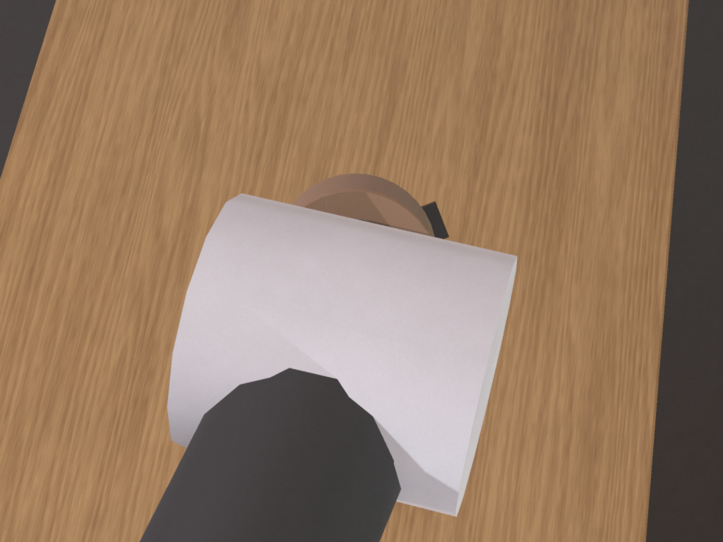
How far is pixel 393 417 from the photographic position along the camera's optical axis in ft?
1.607

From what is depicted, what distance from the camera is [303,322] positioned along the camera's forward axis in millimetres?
493

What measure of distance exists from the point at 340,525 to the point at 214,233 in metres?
0.110

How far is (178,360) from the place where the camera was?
499mm

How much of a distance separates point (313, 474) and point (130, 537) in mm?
642

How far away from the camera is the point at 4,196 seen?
121.5 cm

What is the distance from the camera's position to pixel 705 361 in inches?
80.65

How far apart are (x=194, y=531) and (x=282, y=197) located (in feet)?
2.489

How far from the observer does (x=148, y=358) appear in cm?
114.8

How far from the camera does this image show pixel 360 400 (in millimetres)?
490

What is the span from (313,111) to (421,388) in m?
0.780

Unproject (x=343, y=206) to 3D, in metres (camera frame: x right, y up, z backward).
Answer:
(-0.008, 0.030, -0.680)

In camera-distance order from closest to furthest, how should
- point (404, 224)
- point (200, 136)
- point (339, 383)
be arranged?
point (339, 383)
point (404, 224)
point (200, 136)

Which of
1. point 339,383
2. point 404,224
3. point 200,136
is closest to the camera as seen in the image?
point 339,383

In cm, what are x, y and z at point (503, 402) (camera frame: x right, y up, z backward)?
(10.8, -10.0, -112.5)

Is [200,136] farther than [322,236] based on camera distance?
Yes

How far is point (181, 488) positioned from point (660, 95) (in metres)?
0.853

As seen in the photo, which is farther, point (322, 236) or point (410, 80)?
point (410, 80)

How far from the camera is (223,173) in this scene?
1.220 metres

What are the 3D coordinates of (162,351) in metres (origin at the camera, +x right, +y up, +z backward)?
(-0.154, -0.062, -1.150)

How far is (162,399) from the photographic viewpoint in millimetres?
1132

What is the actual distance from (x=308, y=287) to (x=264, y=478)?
67 millimetres
